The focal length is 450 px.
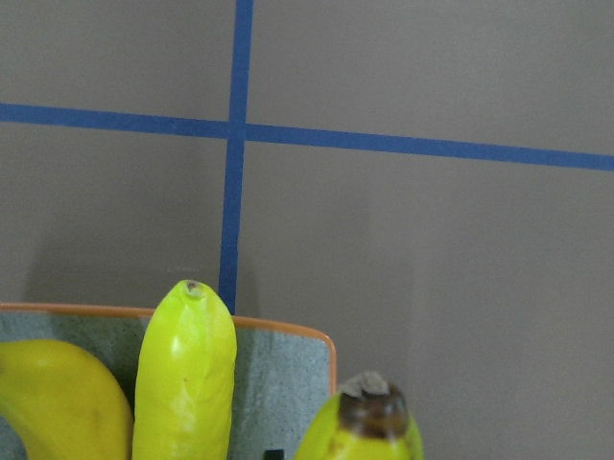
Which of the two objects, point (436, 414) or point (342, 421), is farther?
point (436, 414)

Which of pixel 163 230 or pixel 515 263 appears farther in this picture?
pixel 515 263

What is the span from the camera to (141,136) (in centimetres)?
25.4

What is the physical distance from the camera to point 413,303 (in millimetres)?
269

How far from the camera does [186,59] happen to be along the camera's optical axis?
25.8 centimetres

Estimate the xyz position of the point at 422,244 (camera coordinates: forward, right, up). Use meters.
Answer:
(0.271, 0.070, -0.008)

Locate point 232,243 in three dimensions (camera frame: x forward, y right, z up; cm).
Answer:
(25.8, -4.3, -0.7)

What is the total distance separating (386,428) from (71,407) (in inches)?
4.69

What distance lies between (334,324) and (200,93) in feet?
0.51

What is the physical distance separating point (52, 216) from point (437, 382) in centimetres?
24.4

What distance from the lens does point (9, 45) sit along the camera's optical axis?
9.75 inches

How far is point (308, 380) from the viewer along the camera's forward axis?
20.3cm

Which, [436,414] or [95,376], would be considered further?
[436,414]

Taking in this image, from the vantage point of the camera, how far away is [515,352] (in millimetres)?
276

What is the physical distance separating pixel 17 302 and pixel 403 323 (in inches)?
8.64

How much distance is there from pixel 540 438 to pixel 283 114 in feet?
0.83

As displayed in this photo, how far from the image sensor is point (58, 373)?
6.44 inches

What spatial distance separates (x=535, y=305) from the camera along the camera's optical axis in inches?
10.93

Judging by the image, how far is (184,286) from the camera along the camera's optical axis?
0.552 ft

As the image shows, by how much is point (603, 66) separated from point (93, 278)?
34.1cm

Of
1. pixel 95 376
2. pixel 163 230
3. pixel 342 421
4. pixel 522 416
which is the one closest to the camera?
pixel 342 421

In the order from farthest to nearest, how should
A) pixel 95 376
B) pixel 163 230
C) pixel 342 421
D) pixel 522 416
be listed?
1. pixel 522 416
2. pixel 163 230
3. pixel 95 376
4. pixel 342 421

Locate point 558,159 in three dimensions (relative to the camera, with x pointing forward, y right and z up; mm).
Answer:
(282, 159, 46)
